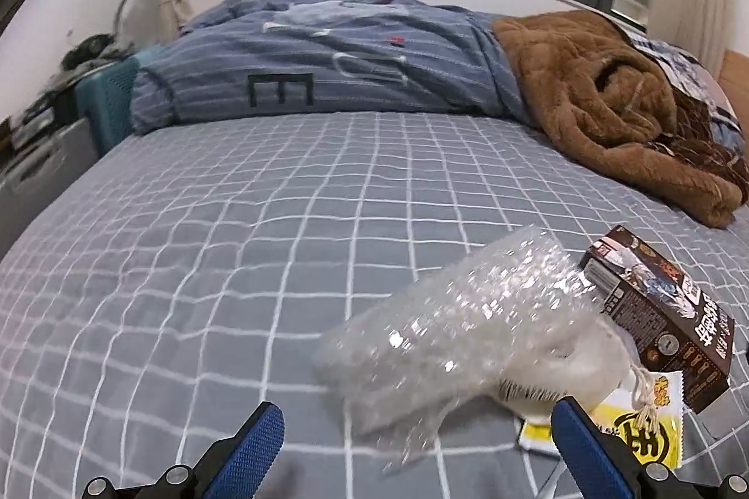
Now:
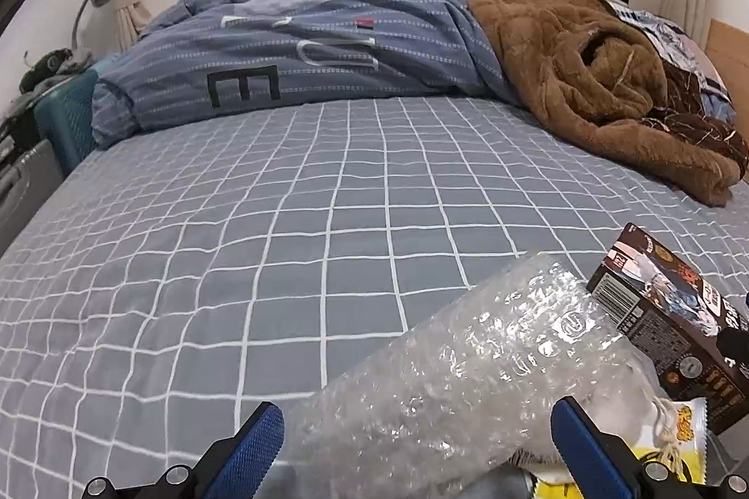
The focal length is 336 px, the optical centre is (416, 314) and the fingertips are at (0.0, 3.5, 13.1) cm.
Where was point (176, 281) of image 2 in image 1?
[218, 246]
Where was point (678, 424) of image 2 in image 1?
[655, 391]
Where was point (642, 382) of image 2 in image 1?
[621, 350]
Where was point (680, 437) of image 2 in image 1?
[657, 402]
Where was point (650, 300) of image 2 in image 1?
[629, 282]
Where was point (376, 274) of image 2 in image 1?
[397, 252]
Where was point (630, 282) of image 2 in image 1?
[612, 267]
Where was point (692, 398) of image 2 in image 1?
[669, 371]
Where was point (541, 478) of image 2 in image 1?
[528, 420]
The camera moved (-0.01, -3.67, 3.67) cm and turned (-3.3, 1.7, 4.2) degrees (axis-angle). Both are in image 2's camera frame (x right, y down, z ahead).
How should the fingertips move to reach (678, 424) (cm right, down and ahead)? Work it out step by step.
In image 1: (655, 391)
Lens distortion: too large to triangulate
Depth by eye ≈ 14.6 cm
Right of the camera ≈ 15.6 cm
Down from the camera ≈ 6.6 cm
From the fingertips = (right, down, depth) - fingertips = (15.6, 6.6, 14.6) - (0.0, 3.5, 13.1) = (15.6, 3.1, 1.5) cm
Would the fingertips close on that exact spot? no
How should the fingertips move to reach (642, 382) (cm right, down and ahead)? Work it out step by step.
In image 1: (621, 350)
Lens distortion: too large to triangulate
Depth by eye ≈ 15.4 cm
Right of the camera ≈ 12.7 cm
Down from the camera ≈ 3.8 cm
From the fingertips = (right, down, depth) - fingertips = (12.7, 3.8, 15.4) - (0.0, 3.5, 13.1) = (12.7, 0.3, 2.3) cm
Would the fingertips close on that exact spot? no
